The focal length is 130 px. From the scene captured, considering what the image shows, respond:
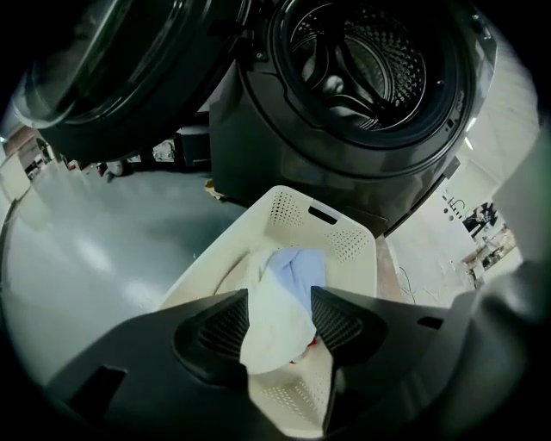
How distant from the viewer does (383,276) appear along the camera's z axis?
1.235 feet

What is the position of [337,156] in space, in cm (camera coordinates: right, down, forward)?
(13.0, -14.4, 24.9)

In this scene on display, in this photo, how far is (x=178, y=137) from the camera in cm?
34.3

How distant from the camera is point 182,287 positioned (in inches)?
5.57

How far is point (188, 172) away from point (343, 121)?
60.1 centimetres

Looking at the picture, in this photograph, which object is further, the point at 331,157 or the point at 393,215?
the point at 393,215

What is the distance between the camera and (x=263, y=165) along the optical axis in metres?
0.295

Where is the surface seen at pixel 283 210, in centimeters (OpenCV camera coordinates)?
(1.6, -3.0, 31.6)

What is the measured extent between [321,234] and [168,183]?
609mm

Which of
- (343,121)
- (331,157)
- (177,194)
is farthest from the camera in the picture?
(177,194)

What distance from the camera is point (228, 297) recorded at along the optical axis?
0.273 feet

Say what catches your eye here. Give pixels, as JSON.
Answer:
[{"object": "white cloth", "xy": [270, 332]}]

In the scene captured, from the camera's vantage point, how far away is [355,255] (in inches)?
11.36

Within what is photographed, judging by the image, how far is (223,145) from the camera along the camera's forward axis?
27.2 cm

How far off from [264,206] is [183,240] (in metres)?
0.250

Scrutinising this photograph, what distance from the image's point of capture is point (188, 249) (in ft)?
0.997

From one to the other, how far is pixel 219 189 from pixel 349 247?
15.99 inches

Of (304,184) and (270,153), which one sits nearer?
(270,153)
